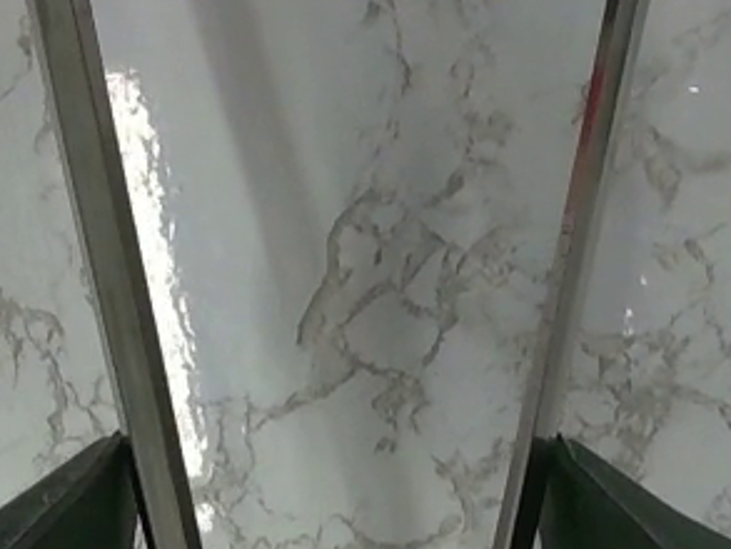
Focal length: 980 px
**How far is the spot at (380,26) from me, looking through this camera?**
Roughly 171 mm

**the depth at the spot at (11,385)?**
Roughly 195 mm

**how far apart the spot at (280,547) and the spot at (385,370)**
Roughly 45 mm

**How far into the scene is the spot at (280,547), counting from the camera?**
Roughly 198 mm

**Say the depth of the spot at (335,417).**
Roughly 190 mm

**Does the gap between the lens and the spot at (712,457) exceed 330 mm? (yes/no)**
No

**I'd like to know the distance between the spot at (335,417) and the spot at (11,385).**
Roughly 66 mm

